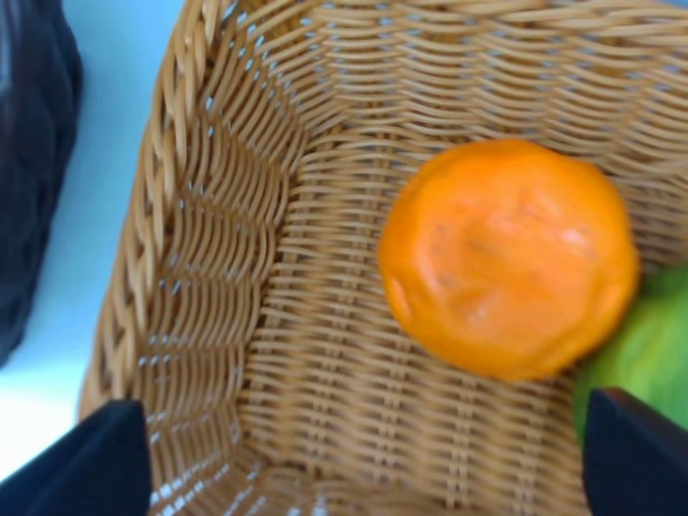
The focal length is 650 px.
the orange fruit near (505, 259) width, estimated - 7.2 cm
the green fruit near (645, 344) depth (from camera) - 17.8 cm
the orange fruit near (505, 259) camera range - 17.5 cm
